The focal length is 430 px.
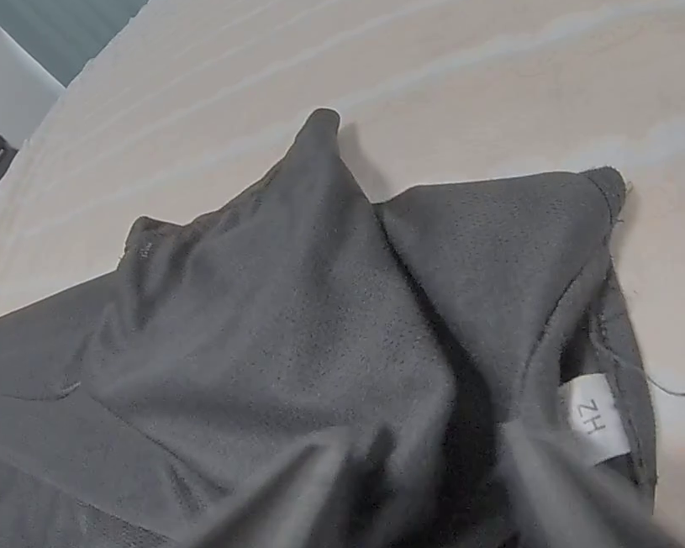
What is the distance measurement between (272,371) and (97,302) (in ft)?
0.629

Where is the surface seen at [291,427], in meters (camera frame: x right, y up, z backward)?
(-0.019, -0.055, -0.156)

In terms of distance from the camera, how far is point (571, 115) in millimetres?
135

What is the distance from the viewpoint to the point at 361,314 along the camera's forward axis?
151mm

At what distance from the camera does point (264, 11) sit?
39.8 cm

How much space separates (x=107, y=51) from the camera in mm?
1016

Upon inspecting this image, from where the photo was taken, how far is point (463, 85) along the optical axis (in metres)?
0.174

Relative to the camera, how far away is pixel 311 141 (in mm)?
208

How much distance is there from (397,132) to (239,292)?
0.325 ft

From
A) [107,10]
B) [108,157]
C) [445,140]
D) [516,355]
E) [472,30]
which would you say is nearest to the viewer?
[516,355]

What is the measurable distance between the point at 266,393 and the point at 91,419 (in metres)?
0.153

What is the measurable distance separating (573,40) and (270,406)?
0.191m

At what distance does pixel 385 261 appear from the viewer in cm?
15.8

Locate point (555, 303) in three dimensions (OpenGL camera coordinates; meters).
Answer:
(0.061, -0.010, -0.118)

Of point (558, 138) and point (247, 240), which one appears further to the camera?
point (247, 240)

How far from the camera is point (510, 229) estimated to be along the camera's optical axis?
0.432ft

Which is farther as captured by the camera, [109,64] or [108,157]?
[109,64]

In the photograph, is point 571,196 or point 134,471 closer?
point 571,196

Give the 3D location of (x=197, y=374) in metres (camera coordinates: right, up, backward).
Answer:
(-0.062, -0.043, -0.186)

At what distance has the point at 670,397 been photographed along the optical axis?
0.085 meters

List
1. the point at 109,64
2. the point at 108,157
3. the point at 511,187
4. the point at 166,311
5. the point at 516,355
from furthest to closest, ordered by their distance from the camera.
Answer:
1. the point at 109,64
2. the point at 108,157
3. the point at 166,311
4. the point at 511,187
5. the point at 516,355

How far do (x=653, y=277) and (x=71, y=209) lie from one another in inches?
18.73

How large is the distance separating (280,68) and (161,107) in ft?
0.582
